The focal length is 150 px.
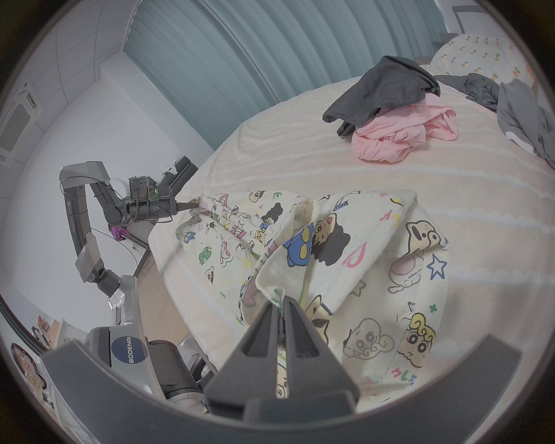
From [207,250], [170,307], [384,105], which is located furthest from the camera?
[170,307]

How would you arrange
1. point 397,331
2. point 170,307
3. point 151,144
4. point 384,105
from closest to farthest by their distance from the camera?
point 397,331, point 384,105, point 170,307, point 151,144

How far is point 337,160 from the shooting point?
0.280 metres

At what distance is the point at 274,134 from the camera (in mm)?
577

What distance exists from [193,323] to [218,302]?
0.292ft

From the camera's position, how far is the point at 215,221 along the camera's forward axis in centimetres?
35.2

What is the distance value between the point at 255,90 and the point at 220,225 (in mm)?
1672

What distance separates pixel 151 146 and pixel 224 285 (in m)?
2.747

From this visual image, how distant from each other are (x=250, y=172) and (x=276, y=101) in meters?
1.385

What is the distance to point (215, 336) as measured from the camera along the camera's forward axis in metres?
0.197

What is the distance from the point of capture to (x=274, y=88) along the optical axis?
1181 millimetres

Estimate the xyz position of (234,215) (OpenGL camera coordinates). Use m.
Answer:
(-0.092, 0.016, -0.314)

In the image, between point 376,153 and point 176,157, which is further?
point 176,157

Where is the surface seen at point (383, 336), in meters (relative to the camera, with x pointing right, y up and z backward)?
(0.103, -0.110, -0.104)

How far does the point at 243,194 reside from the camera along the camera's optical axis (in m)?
0.342

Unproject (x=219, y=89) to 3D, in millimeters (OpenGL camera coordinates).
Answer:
(-687, 1574, -1336)

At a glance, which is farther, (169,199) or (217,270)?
(169,199)

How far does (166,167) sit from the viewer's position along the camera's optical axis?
2024 millimetres

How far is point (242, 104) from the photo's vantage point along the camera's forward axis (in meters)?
1.449

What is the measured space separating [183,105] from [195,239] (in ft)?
8.402

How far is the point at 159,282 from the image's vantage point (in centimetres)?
137.8

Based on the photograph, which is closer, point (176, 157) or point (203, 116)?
point (203, 116)

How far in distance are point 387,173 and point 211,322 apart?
1.257ft
